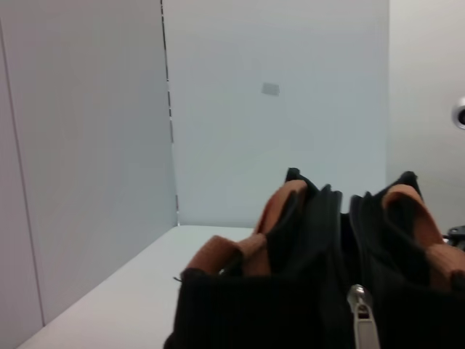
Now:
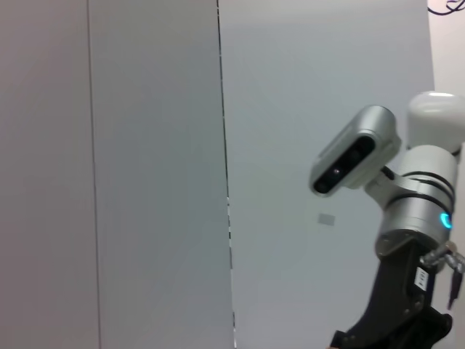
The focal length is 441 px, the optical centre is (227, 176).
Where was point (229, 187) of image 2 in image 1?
[167, 55]
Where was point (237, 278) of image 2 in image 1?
[178, 152]
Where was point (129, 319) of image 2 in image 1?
[61, 188]
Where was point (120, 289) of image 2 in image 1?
[46, 157]
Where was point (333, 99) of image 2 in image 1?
out of view
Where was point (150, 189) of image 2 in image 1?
[73, 47]
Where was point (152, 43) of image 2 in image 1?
out of view
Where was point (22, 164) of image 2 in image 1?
out of view
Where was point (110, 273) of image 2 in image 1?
[32, 139]
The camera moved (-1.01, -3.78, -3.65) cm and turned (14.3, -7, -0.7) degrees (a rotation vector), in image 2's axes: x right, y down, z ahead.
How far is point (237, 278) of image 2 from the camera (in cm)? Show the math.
In image 1: (178, 152)
Lens distortion: small
Without the rotation = (178, 152) rotated by (-14.3, 7, 0.7) degrees = (232, 263)
Shift in y = 263 - 278 = -15 px
Pixels from centre = 263 - 176 = 87 px
Depth = (focal length * move down - pixels from centre * move ahead) / shift = (441 * (-3.78) - 87 * (-3.65)) / (-15) = (-1666.98 - (-317.55)) / (-15) = -1349.43 / (-15) = 90.0 cm
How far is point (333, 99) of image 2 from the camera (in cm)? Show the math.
In image 1: out of view, so can't triangulate
Depth: about 84.1 cm
